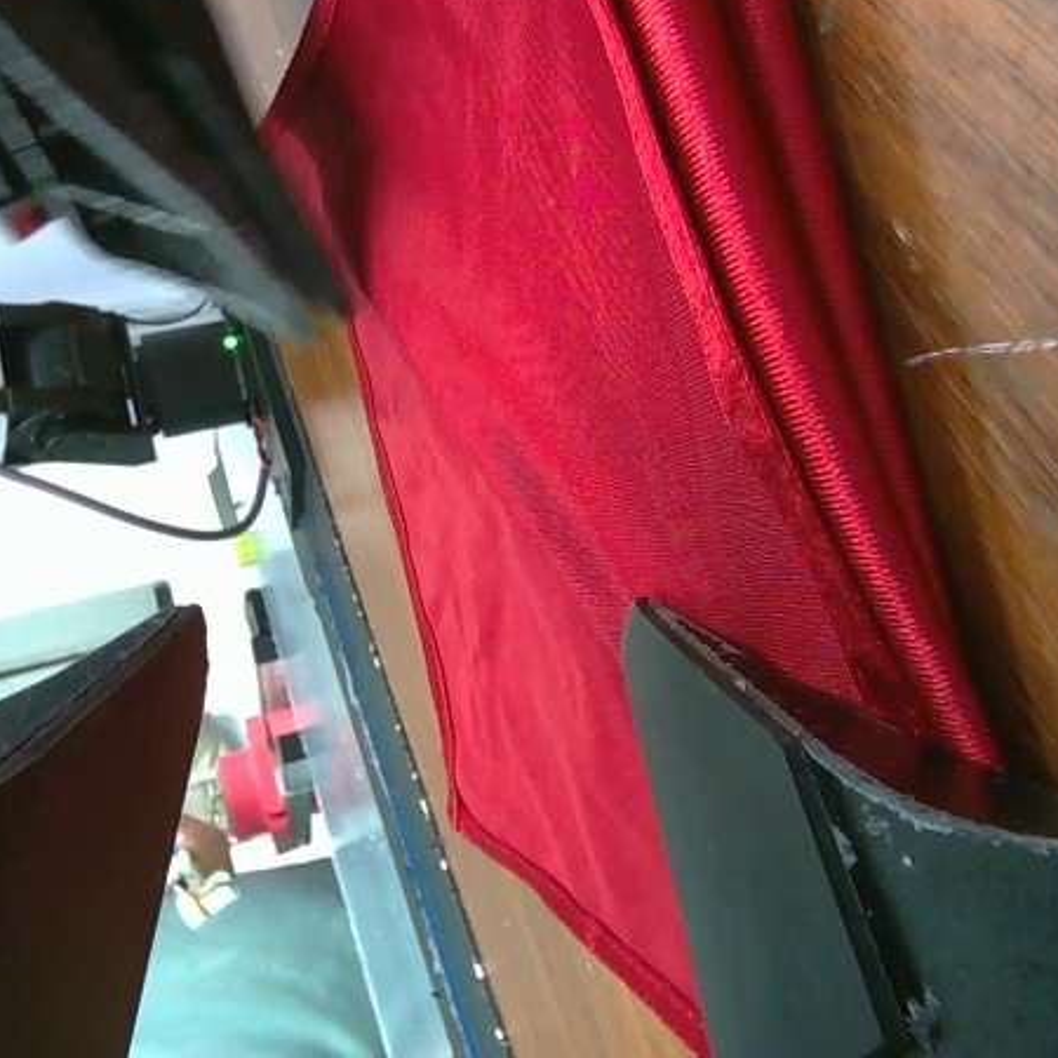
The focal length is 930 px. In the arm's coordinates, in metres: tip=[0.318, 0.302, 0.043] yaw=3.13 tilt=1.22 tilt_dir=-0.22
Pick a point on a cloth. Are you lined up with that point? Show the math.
Cloth: pixel (544, 139)
Going straight down, the gripper lands at: (611, 567)
Gap right in the image ≈ -0.036 m
Gap up in the image ≈ 0.062 m
Image right, in the arm's axes = (cos(yaw), sin(yaw)) = (cos(3.13), sin(3.13)) = (-1.000, 0.012)
Image up, in the arm's axes = (-sin(yaw), cos(yaw)) = (-0.012, -1.000)
Move = gap right × image right + gap up × image up = -0.036 × (-1.000, 0.012) + 0.062 × (-0.012, -1.000) = (0.035, -0.062) m
New position = tip + move = (0.318, 0.302) + (0.035, -0.062) = (0.353, 0.240) m
Length of the move = √(0.035² + (-0.062)²) = 0.071 m
Lined up (within 0.02 m)? 0.071 ≥ 0.02, so no
